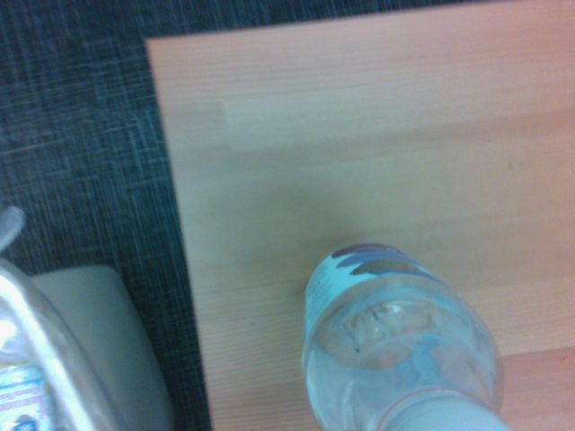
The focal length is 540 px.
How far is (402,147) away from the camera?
0.282m

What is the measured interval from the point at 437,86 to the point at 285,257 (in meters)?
0.117

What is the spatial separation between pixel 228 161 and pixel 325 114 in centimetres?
5.5

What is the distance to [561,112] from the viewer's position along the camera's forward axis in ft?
0.942

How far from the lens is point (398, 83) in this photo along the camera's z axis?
279 millimetres

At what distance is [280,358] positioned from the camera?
0.284m

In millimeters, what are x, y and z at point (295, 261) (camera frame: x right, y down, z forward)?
(4, 27, 281)

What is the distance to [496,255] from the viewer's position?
0.952ft

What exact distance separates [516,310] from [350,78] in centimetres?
15.1

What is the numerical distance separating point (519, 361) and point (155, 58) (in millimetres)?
246

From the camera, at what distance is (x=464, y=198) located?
0.940ft

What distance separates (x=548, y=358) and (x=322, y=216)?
5.72 inches

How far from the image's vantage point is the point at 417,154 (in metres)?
0.283

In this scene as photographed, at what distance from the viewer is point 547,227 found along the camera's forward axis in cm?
29.1

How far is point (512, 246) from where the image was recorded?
0.953 ft

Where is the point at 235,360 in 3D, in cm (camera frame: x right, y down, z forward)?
(-2.7, 7.8, 28.2)

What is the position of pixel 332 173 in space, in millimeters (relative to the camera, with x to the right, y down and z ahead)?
(23, -18, 280)

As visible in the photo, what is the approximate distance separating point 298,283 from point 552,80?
16.9 centimetres
